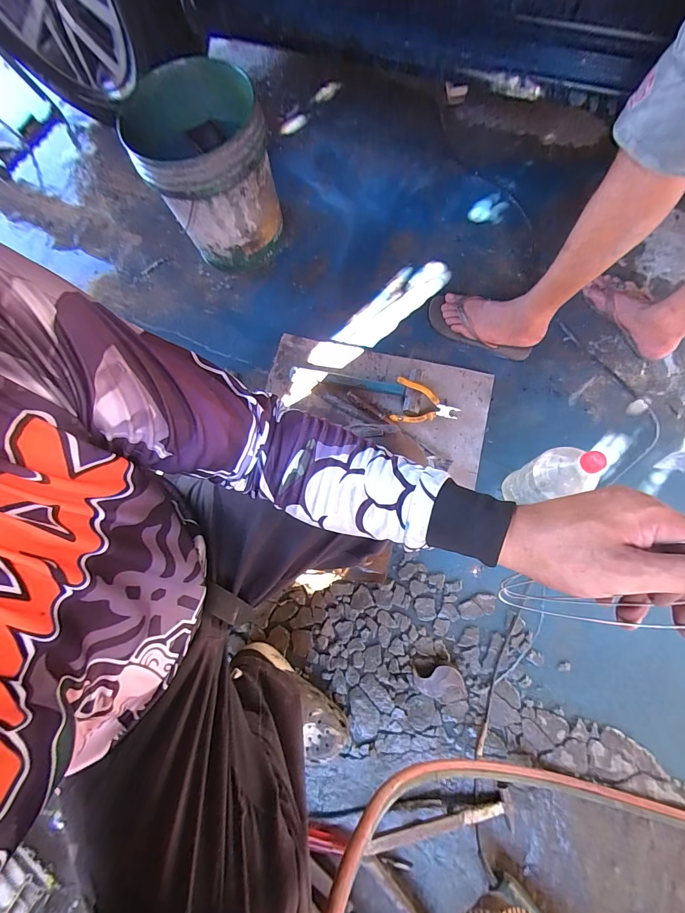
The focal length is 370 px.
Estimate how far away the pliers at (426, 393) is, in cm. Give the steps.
Opposite edges: (388, 415), (459, 415)
Real size parallel to the image plane ~ 16.2 cm
Size in pixels = 459 - 388 = 71 px
Depth = focal length * real size / size in pixels = 370 * 16.2 / 71 = 84.4 cm
